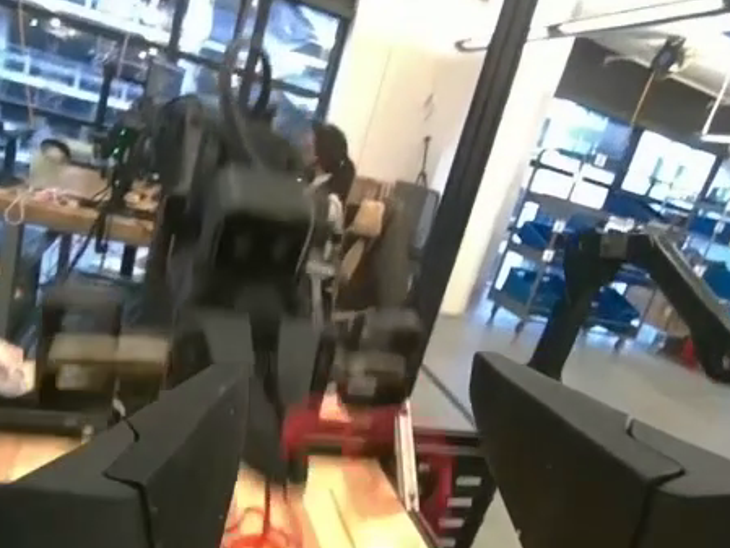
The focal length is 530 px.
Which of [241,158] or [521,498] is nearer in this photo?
[521,498]

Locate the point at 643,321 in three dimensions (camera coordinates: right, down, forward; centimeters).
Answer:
(267.4, 46.1, 532.4)

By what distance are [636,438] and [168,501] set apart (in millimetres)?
61

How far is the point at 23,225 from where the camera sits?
1.71 metres

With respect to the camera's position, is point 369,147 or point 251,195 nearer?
point 251,195

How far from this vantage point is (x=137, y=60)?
12.435ft

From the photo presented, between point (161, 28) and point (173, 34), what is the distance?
92 millimetres

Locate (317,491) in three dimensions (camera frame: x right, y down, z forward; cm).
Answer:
(-6.4, 28.7, 68.4)

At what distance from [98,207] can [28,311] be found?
2.449 feet

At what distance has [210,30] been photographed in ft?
12.63

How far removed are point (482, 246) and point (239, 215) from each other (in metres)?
4.64

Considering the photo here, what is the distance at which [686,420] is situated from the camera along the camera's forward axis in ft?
12.60

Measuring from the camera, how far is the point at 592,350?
4968mm

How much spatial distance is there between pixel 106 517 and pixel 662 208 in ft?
19.71

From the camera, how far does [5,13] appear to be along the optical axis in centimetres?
357.4

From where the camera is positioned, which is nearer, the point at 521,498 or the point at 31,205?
the point at 521,498

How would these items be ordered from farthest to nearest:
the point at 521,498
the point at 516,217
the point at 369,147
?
1. the point at 516,217
2. the point at 369,147
3. the point at 521,498

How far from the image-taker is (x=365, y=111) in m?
4.30

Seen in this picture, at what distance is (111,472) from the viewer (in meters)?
0.06

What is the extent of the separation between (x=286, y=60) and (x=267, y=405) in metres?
4.62

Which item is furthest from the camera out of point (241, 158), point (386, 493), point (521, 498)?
point (386, 493)

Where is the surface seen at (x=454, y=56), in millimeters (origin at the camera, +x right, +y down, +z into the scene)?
(688, -1713, 4240)

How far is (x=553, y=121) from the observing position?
5.05 metres
